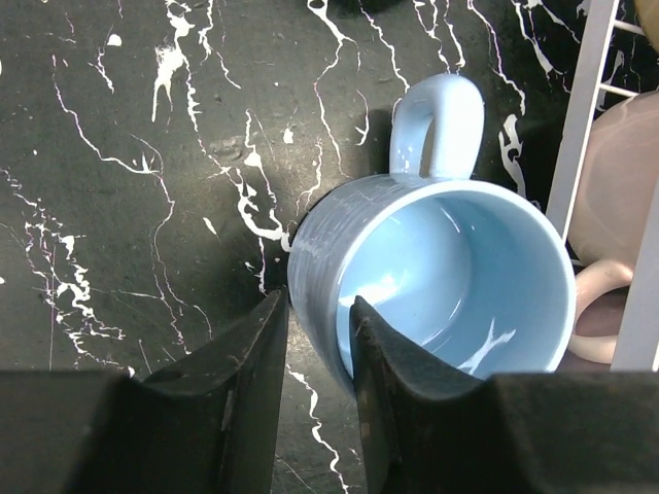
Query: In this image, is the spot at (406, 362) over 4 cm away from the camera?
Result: yes
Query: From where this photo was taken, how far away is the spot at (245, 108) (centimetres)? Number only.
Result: 19.8
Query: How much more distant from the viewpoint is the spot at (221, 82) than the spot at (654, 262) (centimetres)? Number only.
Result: 6.9
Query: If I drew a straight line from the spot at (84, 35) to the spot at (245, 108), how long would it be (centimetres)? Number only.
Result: 7.8
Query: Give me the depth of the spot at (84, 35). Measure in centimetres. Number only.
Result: 18.3
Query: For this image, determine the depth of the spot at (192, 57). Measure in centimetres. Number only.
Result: 19.1
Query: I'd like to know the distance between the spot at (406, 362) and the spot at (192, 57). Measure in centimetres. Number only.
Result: 17.7
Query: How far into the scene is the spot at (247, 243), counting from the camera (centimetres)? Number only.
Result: 20.7
